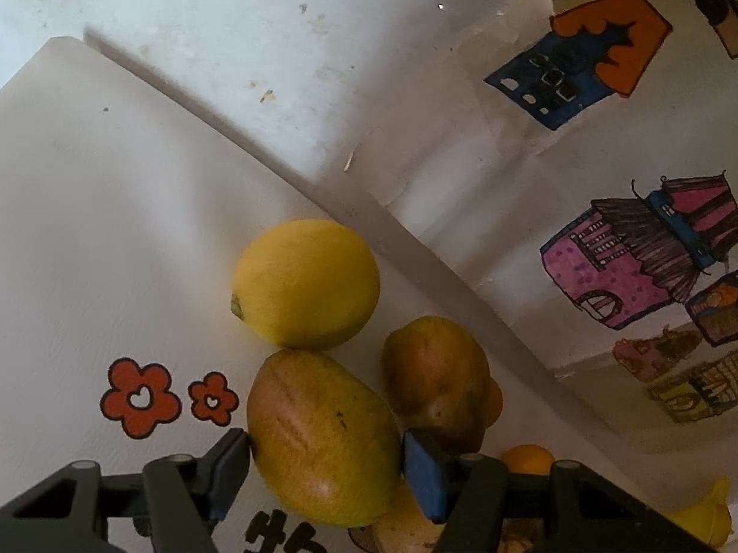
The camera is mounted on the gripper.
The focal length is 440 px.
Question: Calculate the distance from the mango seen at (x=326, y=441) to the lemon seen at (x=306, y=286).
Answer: 58mm

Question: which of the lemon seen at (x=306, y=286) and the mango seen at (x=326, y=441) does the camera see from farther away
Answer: The lemon

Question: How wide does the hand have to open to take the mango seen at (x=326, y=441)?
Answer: 61mm

